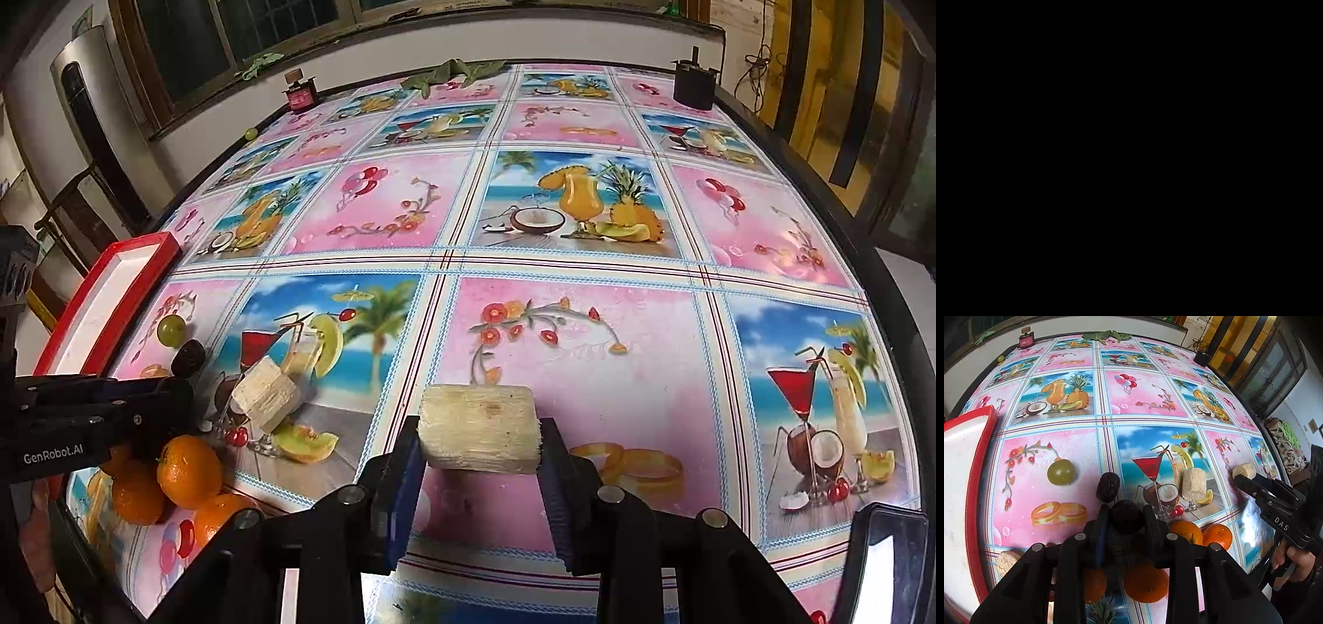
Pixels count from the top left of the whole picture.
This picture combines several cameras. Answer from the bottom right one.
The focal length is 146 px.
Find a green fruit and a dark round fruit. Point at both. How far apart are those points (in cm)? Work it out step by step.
Green fruit: at (1060, 472), depth ≈ 11.8 cm
Dark round fruit: at (1126, 516), depth ≈ 10.9 cm
Difference across the image ≈ 6.6 cm
Depth difference = 11.8 − 10.9 = 0.9 cm
Distance = √(difference across the image² + depth difference²) = √(6.6² + 0.9²) = 6.7 cm
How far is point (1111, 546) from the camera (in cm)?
11.6
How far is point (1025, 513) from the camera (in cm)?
11.1
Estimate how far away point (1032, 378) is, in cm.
19.7
